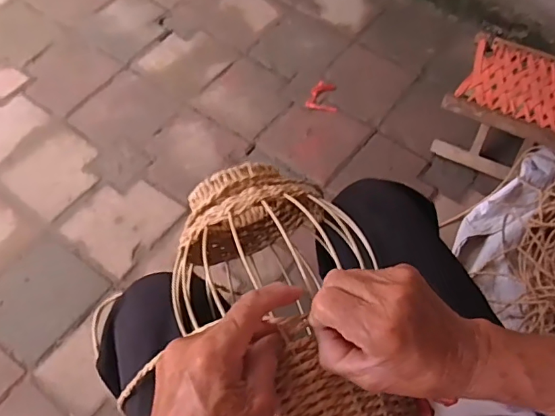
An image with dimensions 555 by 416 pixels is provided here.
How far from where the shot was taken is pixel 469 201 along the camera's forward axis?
1.08m

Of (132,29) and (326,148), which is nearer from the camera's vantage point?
(326,148)

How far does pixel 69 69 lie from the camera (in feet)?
4.41

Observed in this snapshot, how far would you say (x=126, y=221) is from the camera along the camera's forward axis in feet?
3.64

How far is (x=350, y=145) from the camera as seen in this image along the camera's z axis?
1.12 m

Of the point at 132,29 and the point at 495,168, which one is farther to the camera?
the point at 132,29

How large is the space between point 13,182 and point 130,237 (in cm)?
30.8

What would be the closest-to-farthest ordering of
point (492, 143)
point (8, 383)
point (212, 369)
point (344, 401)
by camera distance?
point (212, 369) → point (344, 401) → point (8, 383) → point (492, 143)

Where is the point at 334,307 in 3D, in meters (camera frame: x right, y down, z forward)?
(0.036, 0.061, 0.296)

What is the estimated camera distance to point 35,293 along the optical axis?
105.8cm

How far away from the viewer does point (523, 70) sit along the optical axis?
0.96 m

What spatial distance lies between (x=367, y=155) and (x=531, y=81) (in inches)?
15.13

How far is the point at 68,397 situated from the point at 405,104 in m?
0.93

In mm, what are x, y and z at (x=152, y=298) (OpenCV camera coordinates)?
(-112, 85, 486)

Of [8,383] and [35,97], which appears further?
[35,97]

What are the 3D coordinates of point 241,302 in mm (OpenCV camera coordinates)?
(-20, 59, 314)

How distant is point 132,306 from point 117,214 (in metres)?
0.66

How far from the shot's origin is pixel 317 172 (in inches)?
43.81

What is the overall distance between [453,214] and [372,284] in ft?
2.67

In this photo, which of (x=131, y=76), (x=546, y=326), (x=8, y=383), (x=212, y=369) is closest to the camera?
(x=212, y=369)

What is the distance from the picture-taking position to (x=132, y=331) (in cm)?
48.6

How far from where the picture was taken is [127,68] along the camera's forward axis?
4.373ft

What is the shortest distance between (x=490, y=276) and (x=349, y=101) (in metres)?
0.55
